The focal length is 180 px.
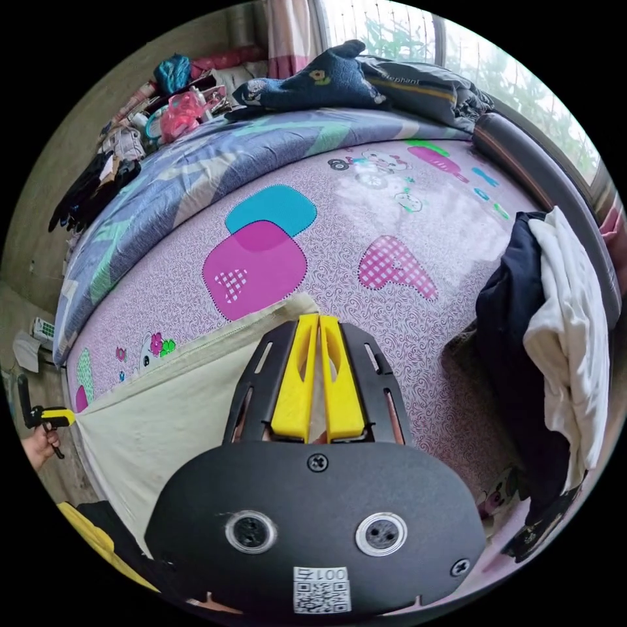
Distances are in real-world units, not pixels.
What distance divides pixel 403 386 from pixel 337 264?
0.152 m

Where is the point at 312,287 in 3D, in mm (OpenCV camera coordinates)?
(-3, -35, 203)

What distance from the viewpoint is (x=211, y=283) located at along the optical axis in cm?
21.7

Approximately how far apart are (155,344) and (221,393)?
13.5 cm

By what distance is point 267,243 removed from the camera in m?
0.228

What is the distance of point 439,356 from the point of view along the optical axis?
0.168m

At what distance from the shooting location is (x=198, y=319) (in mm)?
203

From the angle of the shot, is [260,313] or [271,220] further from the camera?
[271,220]

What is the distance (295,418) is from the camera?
62 mm

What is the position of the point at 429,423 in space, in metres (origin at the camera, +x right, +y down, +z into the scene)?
(0.117, 0.107, 0.148)

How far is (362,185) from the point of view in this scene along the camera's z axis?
256 mm

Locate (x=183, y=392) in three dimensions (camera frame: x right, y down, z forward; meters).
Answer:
(-0.153, 0.085, 0.171)

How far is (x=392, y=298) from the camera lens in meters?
0.192

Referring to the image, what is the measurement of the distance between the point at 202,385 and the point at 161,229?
0.293 meters

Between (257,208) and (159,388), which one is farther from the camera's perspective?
(257,208)

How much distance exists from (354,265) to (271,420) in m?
0.189

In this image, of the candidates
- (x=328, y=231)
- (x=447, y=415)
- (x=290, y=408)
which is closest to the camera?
(x=290, y=408)

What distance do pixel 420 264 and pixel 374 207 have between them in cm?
11.3

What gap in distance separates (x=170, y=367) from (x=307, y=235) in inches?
9.55

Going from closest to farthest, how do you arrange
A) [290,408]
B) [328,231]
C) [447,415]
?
[290,408]
[447,415]
[328,231]

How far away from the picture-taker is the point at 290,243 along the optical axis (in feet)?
0.740

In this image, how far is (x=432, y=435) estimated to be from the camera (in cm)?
14.4

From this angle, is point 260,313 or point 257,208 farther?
point 257,208
